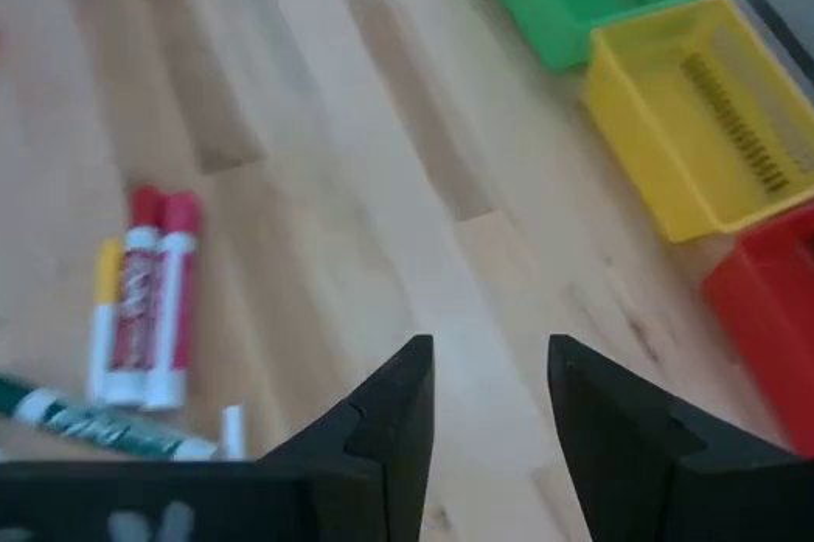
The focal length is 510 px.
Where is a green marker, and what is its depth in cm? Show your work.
Position in the image: (90, 424)
Endpoints: (84, 441), (95, 406)
Span in pixels = √((95 − 84)² + (441 − 406)²) = 37 px
True span ≈ 1.7 cm
Distance from the camera = focal length × true span ÷ span in pixels = 510 × 1.7 ÷ 37 = 23.4 cm
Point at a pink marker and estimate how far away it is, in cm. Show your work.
Position in the image: (173, 298)
Endpoints: (163, 409), (185, 193)
Span in pixels = √((185 − 163)² + (409 − 193)²) = 217 px
True span ≈ 11.9 cm
Distance from the camera = focal length × true span ÷ span in pixels = 510 × 11.9 ÷ 217 = 28.0 cm
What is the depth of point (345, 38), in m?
0.357
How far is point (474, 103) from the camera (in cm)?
35.3
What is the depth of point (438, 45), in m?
0.366
